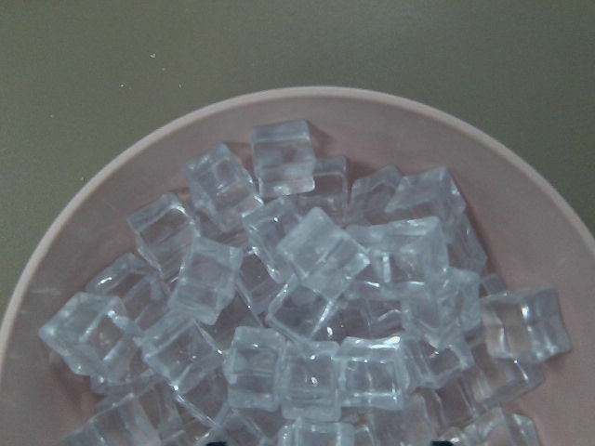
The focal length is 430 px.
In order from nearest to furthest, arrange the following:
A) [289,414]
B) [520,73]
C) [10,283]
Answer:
[289,414]
[10,283]
[520,73]

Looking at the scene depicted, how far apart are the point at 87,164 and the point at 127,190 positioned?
0.357ft

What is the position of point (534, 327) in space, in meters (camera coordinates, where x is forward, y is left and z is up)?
(0.155, -0.085, -0.037)

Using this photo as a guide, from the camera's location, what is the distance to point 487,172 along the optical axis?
0.495 ft

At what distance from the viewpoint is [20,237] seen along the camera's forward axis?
0.770ft

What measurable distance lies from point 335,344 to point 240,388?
1.57 inches

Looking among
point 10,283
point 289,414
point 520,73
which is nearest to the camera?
point 289,414

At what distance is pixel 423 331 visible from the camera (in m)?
0.165

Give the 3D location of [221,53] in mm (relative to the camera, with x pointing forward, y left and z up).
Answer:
(253, 45, 101)

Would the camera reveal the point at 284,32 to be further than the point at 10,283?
Yes

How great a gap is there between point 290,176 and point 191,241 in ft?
0.151

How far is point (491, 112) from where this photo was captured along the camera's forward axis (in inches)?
9.72

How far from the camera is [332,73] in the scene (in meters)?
0.250

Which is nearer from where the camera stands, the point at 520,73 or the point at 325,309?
the point at 325,309

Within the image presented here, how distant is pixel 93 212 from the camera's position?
0.145 meters

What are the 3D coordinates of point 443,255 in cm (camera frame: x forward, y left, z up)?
(15.9, -5.4, -1.1)

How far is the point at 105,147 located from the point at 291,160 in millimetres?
133

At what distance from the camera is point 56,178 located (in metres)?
0.240

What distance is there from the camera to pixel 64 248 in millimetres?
142

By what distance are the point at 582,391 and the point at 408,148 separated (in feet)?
0.350

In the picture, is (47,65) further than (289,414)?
Yes

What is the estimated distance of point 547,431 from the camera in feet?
0.534

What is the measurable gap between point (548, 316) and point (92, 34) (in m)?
0.275
